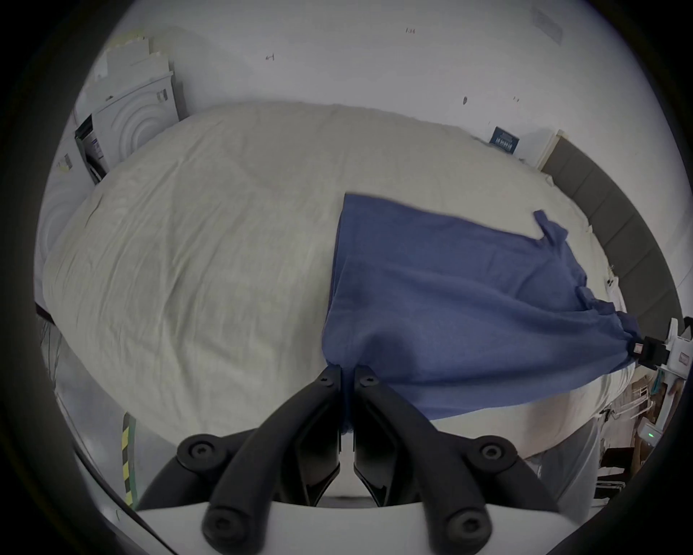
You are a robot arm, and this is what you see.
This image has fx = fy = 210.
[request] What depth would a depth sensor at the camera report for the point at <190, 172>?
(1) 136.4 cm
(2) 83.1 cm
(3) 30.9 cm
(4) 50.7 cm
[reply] (3) 30.9 cm
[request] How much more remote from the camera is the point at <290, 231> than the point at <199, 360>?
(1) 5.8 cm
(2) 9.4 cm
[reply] (2) 9.4 cm
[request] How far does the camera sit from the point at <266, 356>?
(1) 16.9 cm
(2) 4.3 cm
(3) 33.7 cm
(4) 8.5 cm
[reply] (1) 16.9 cm
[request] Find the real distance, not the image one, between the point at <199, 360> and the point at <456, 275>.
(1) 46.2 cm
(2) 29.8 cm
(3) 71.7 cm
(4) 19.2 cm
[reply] (2) 29.8 cm
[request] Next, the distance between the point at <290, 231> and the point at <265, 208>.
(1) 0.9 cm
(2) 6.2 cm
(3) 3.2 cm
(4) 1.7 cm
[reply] (2) 6.2 cm
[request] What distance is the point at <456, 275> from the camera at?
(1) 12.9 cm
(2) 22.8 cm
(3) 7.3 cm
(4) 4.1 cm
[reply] (2) 22.8 cm
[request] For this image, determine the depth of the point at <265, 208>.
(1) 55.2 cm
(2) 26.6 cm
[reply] (2) 26.6 cm
